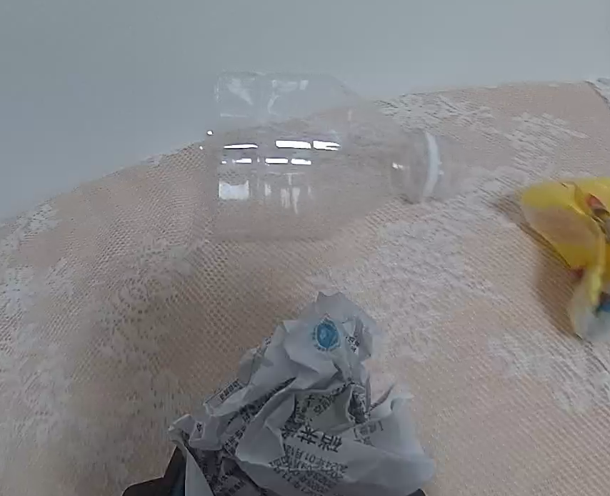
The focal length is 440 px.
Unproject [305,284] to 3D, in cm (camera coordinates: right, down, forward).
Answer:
(0.0, 1.5, 17.8)

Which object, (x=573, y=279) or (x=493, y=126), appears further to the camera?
(x=493, y=126)

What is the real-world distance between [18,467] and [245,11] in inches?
9.32

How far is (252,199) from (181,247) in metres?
0.040

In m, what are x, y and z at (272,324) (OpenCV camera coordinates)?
(-0.013, 0.030, 0.169)

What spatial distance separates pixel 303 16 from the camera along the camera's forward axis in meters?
0.201

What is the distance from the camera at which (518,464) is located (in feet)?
0.410

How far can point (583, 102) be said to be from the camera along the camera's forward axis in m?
0.229

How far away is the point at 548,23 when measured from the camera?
210 mm

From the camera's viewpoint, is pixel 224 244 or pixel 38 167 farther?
pixel 38 167

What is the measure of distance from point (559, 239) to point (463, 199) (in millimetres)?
49

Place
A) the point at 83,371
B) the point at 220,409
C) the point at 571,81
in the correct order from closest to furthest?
the point at 220,409 < the point at 83,371 < the point at 571,81

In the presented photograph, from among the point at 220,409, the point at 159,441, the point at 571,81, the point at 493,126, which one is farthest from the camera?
the point at 571,81

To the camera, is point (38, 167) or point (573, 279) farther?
point (38, 167)

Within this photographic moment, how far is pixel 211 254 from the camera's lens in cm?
19.4

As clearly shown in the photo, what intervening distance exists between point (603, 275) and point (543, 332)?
34 millimetres

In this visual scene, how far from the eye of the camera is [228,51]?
209 mm

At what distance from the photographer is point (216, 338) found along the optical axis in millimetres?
170

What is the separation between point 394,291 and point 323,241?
0.125 ft

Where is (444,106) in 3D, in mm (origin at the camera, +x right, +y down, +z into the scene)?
(79, -83, 233)

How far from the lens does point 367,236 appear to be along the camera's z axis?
188 millimetres

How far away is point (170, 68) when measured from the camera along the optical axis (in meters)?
0.209

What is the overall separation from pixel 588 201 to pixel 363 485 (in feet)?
0.459
